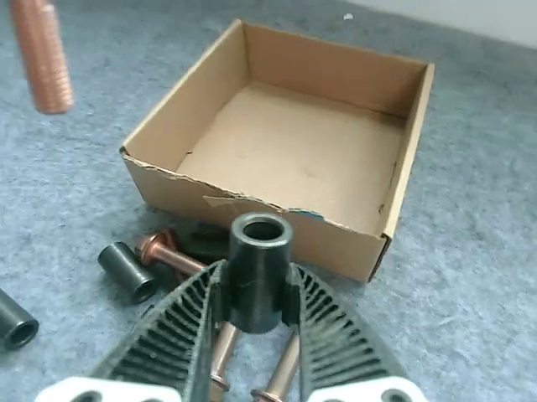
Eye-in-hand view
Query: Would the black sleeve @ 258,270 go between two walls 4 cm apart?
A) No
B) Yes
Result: B
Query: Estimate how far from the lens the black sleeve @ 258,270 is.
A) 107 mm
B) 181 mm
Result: A
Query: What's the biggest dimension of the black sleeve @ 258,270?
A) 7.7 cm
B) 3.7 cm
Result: B
